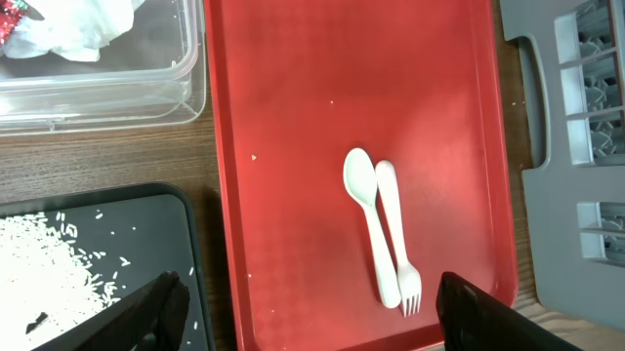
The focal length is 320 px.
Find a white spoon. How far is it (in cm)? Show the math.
Position in the image: (358, 172)
Edges: (354, 150), (387, 307)
Size in pixels = √((387 - 354)² + (307 - 150)²) = 160 px
Actual size ≈ 15.6 cm
Distance from the camera = focal length · actual size / size in pixels = 320 · 15.6 / 160 = 31.2 cm
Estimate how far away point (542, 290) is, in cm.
35.9
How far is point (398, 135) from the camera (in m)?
0.321
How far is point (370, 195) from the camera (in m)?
0.300
